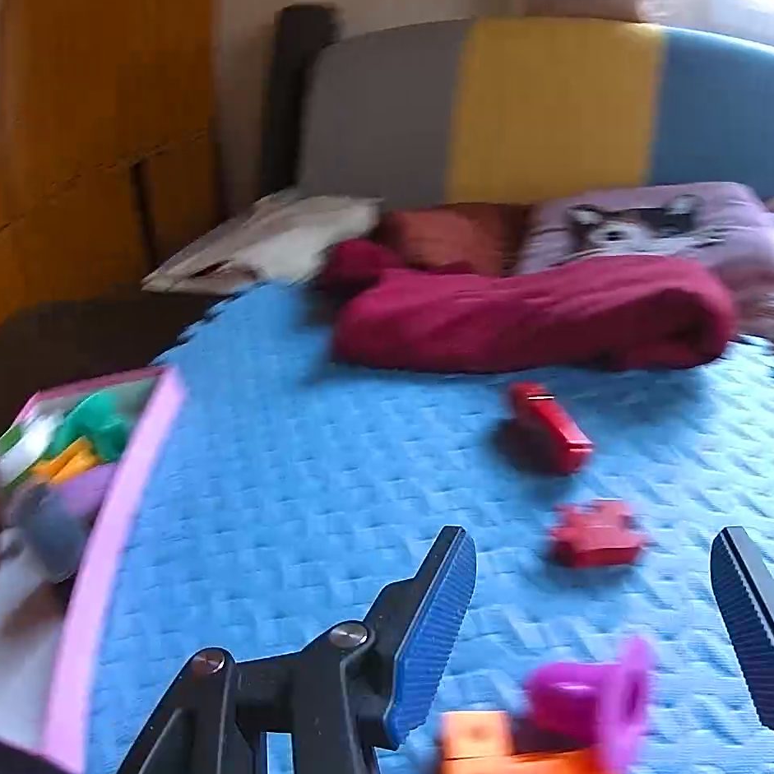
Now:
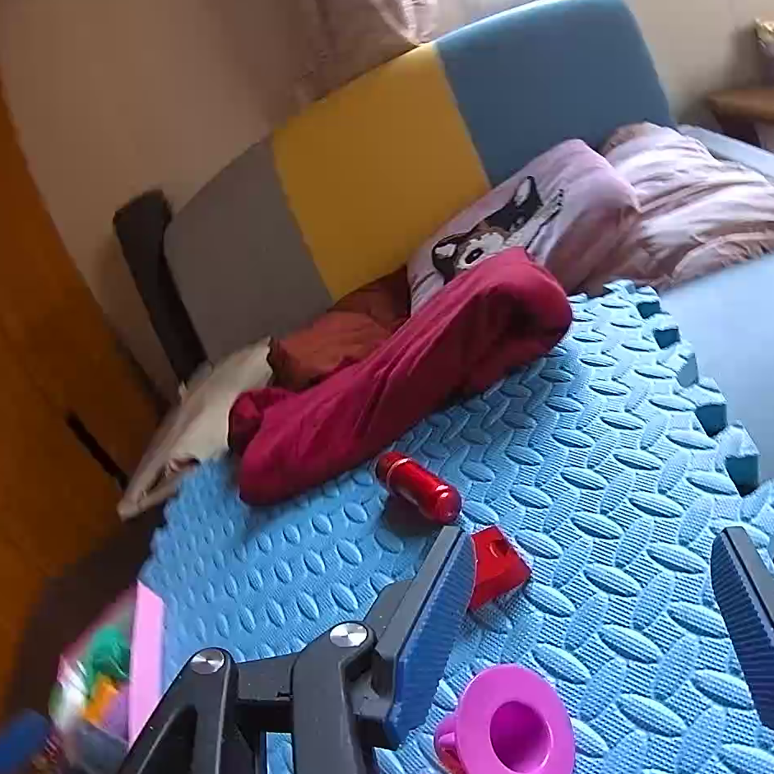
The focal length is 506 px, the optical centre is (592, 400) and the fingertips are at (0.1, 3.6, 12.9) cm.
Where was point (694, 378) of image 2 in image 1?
out of view
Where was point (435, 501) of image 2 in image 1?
[567, 450]
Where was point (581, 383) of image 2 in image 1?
[714, 412]
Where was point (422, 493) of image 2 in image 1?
[558, 436]
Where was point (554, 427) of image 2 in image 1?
[684, 439]
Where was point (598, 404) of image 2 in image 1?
[727, 438]
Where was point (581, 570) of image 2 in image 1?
[685, 574]
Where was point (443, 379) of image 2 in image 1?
[598, 342]
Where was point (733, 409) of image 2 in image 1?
out of view
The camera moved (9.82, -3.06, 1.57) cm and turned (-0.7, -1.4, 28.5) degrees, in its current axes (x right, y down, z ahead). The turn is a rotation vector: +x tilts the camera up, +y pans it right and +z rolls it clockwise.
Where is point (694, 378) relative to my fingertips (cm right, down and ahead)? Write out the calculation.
Match in image 1: out of view, so can't triangulate
Estimated depth ≈ 32.9 cm
Right of the camera ≈ 6.8 cm
Down from the camera ≈ -1.4 cm
Offset = (right, down, depth) - fingertips = (6.8, -1.4, 32.9) - (0.1, 3.6, 12.9) = (6.7, -5.0, 20.0) cm
Between the fingers? no
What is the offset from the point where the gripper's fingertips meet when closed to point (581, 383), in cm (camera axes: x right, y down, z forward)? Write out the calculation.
Match in image 1: (714, 412)
Lens distortion: small
With the camera's turn undone = (714, 412) rotated by (0.7, 1.4, -28.5) degrees = (716, 343)
Shift in x = 716 - 581 = 135 px
Pixels from centre = 716 - 592 = 124 px
Depth = (focal length × move right - pixels from centre × move ahead) / shift = (506 × 9.82 - 124 × 1.57) / 135 = (4968.92 - 194.68) / 135 = 4774.24 / 135 = 35.4 cm
Right of the camera = (x - centre x) × depth / focal length = (581 - 592) × 35.4 / 506 = -0.8 cm
Down from the camera = (y - centre y) × depth / focal length = (383 - 400) × 35.4 / 506 = -1.2 cm
Offset = (right, down, depth) - fingertips = (-0.8, -1.2, 35.4) - (0.1, 3.6, 12.9) = (-0.9, -4.8, 22.5) cm
Between the fingers? no
